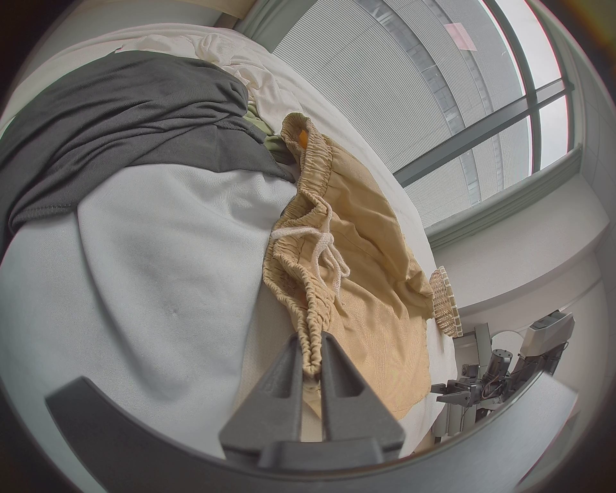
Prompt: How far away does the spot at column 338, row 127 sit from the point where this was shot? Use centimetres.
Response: 50.4

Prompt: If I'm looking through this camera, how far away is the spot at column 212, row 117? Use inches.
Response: 4.1

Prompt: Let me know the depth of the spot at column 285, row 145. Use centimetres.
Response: 21.4

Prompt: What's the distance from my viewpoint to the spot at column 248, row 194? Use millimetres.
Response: 123

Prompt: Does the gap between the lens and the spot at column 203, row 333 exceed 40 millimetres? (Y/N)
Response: Y

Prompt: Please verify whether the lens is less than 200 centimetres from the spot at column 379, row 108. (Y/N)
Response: Y

